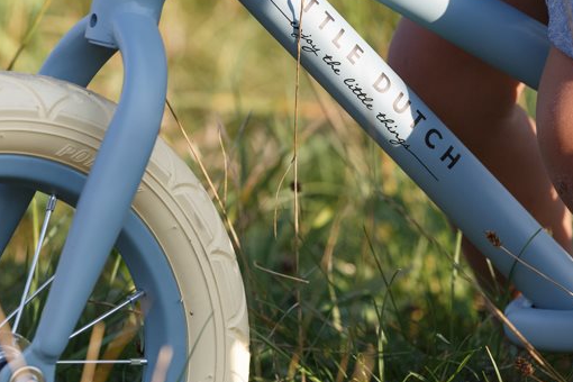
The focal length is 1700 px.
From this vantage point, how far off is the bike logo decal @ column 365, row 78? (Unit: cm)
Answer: 88.4
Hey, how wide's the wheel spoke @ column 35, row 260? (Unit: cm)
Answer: 0.2
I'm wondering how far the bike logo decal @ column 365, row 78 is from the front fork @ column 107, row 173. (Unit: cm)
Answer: 15.9
